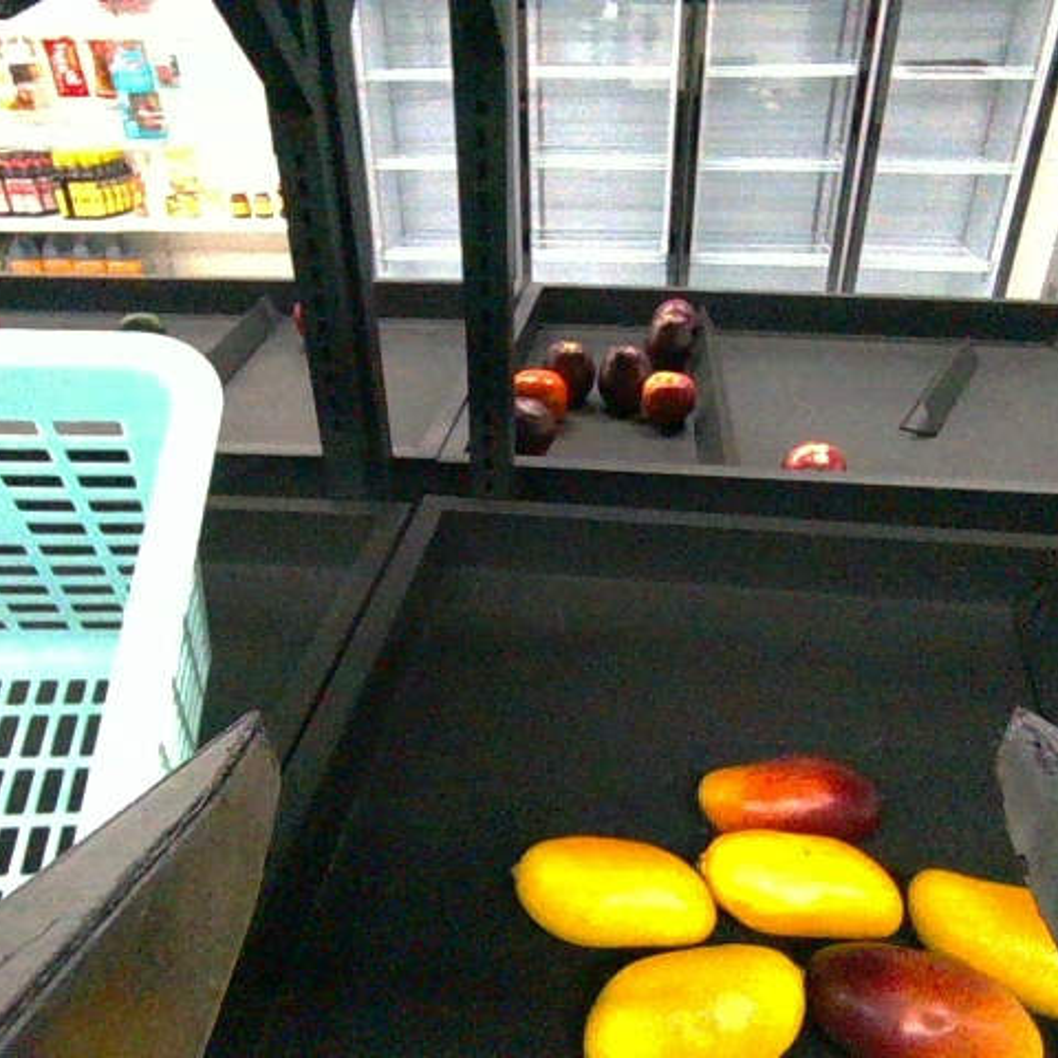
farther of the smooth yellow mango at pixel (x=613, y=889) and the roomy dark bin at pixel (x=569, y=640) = the roomy dark bin
